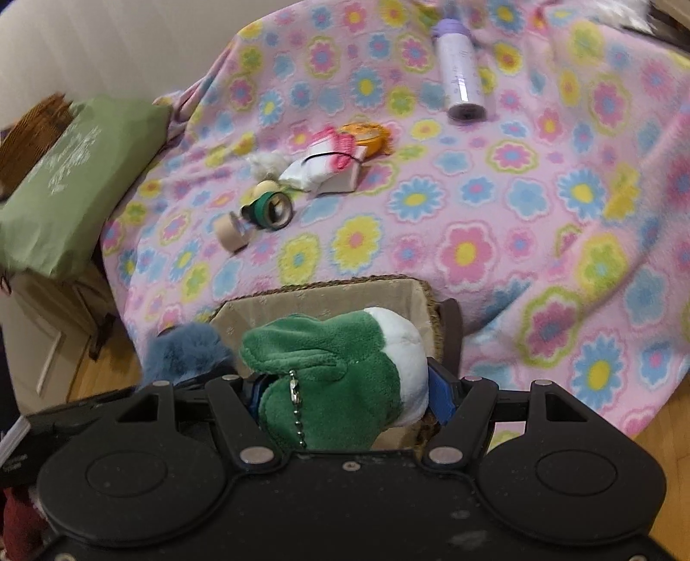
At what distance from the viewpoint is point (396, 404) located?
0.376ft

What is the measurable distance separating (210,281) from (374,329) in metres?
0.325

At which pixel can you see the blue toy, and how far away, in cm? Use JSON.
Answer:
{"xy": [181, 350], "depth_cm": 20.4}

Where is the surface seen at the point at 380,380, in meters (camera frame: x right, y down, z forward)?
(0.010, 0.035, 0.114)

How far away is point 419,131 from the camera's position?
45.9 cm

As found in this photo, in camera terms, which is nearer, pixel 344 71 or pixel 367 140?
pixel 367 140

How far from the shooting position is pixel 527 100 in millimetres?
371

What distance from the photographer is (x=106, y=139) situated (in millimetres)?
474

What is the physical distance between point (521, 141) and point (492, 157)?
61mm

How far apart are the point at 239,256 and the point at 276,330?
0.960 ft

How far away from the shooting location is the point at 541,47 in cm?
31.0

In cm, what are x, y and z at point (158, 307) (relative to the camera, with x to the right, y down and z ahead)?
(-28.2, 3.2, 40.5)

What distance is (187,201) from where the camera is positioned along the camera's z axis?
0.539 metres

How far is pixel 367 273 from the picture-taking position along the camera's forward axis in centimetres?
31.8

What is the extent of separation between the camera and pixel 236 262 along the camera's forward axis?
1.256 feet

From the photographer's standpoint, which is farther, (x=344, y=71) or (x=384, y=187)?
(x=344, y=71)

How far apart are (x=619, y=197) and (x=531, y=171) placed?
135 mm

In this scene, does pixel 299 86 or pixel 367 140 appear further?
pixel 299 86
